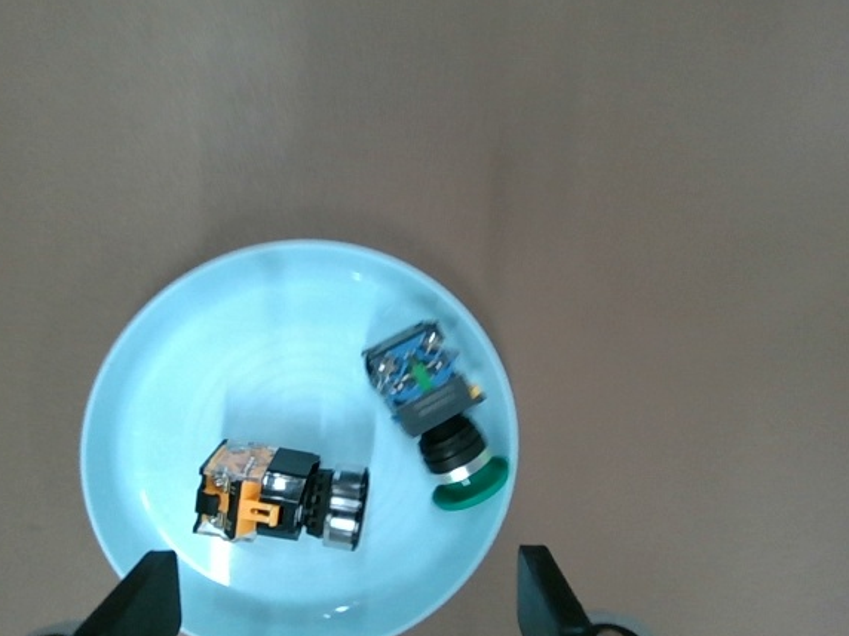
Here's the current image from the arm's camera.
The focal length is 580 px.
orange switch in frame:
yep
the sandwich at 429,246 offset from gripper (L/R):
sandwich not visible
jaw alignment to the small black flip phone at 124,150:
not found
pixel of the blue-and-green component:
428,398
